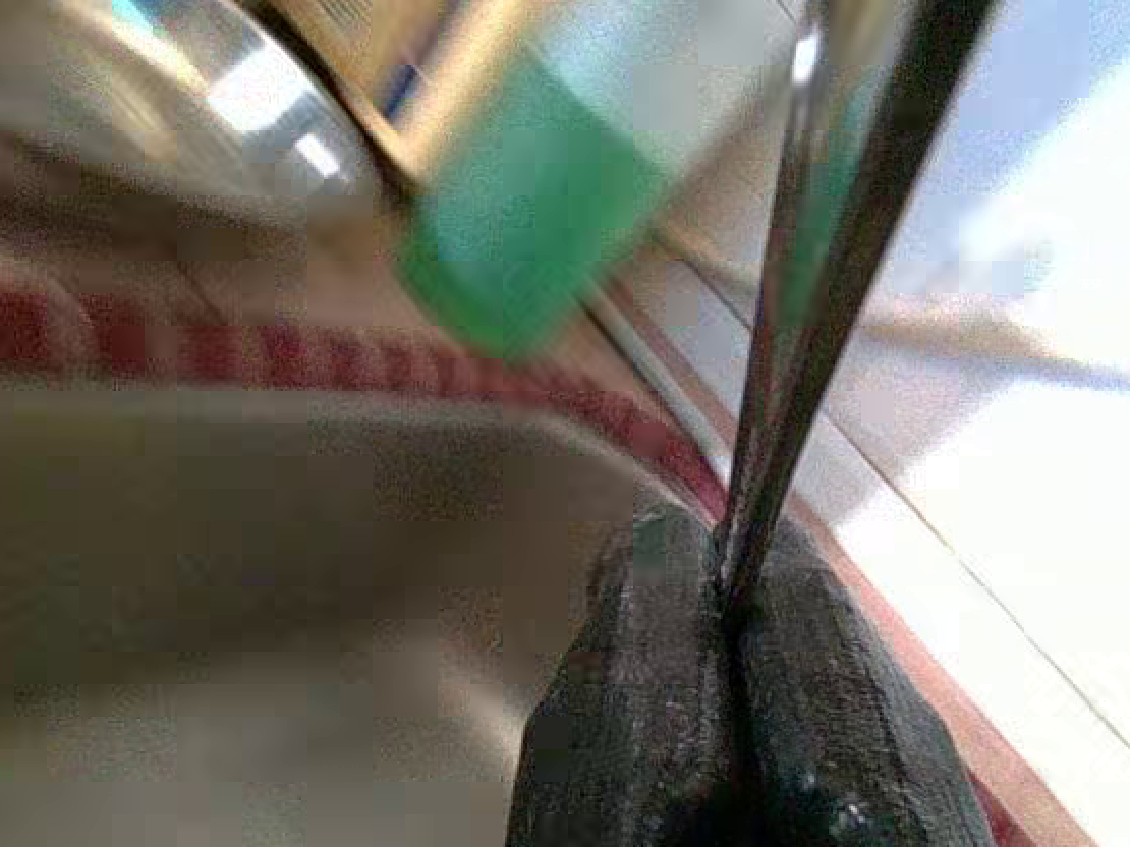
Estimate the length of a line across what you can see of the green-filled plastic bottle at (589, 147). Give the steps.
True size ≈ 6.2 cm
Edge pixels: (506, 78), (656, 203)
Size in the image = √((656 - 506)² + (203 - 78)²) = 195 px
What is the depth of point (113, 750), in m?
0.248
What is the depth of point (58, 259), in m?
0.171
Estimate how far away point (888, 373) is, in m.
0.376
